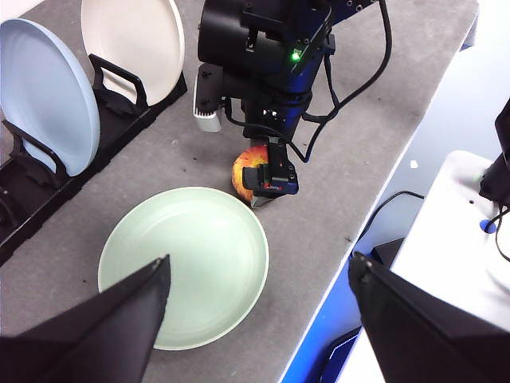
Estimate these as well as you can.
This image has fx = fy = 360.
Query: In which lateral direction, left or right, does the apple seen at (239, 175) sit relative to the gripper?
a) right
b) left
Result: b) left
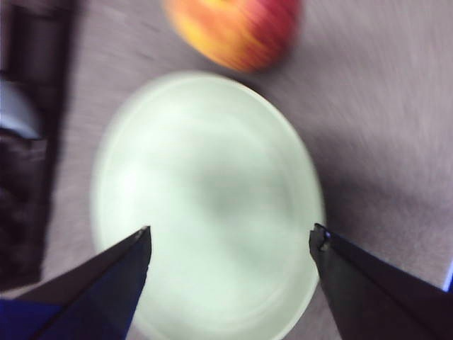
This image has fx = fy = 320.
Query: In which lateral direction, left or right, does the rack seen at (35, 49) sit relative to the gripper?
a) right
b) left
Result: b) left
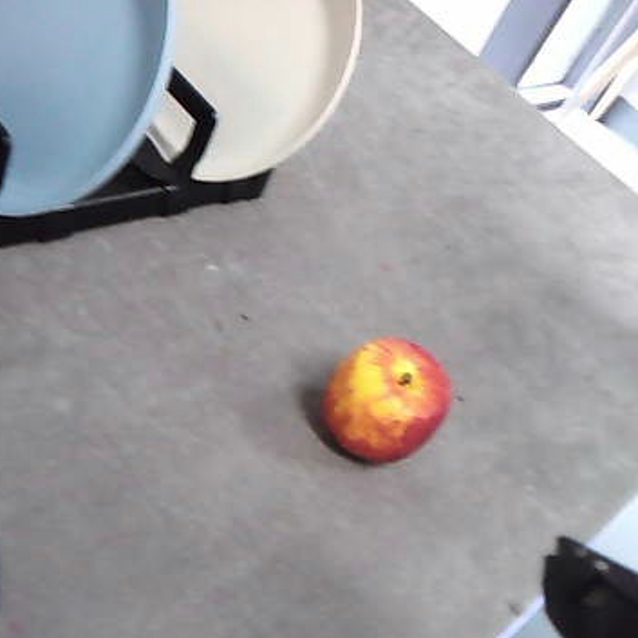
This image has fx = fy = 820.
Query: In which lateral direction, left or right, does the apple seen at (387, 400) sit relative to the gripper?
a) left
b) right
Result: b) right
